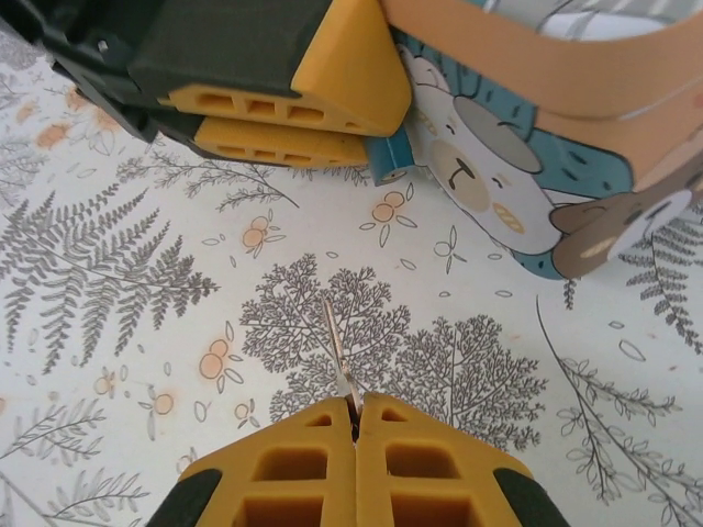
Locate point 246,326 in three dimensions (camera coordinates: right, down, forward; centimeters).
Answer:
(-4.5, 2.7, 18.2)

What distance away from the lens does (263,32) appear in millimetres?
100

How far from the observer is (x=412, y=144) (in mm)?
153

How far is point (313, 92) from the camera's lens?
0.336 ft

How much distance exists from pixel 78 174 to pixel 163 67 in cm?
20.0

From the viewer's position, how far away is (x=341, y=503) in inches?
2.24

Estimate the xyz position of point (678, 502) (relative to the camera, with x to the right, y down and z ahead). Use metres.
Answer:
(0.092, 0.068, 0.122)

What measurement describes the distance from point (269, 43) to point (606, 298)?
0.442ft

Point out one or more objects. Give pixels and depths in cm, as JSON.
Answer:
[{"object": "padlock", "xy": [387, 159], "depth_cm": 13.7}, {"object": "key", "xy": [336, 350], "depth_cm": 16.4}]

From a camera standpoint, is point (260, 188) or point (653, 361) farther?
point (260, 188)

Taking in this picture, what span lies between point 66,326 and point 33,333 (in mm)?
19

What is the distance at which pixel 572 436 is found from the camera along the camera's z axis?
0.135 metres

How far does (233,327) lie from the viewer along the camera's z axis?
18.3cm

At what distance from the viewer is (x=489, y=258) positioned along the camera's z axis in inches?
6.59

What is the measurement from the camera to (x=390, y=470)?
74 millimetres

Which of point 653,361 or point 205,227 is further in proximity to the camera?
point 205,227

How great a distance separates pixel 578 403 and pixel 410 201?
0.327 feet

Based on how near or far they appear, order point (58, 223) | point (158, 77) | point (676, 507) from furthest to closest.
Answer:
point (58, 223) > point (676, 507) > point (158, 77)
